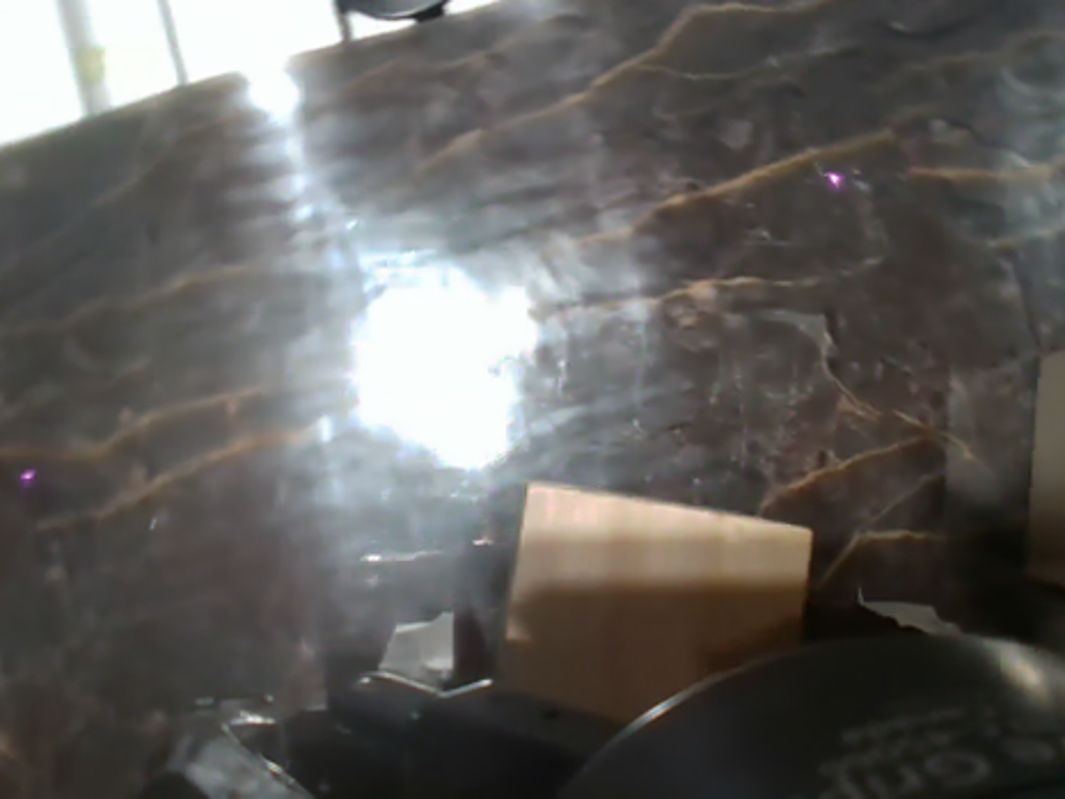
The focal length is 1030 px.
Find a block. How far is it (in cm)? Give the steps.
Pixel: (658, 596)
Opposite edges: (512, 591), (797, 636)
Apparent size = √((797 - 512)² + (636 - 591)²) = 289 px
Physical size ≈ 5.7 cm
Depth = focal length × physical size / apparent size = 1030 × 5.7 / 289 = 20.3 cm
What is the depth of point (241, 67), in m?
0.282
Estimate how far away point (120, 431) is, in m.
0.272
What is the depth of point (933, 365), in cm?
27.0
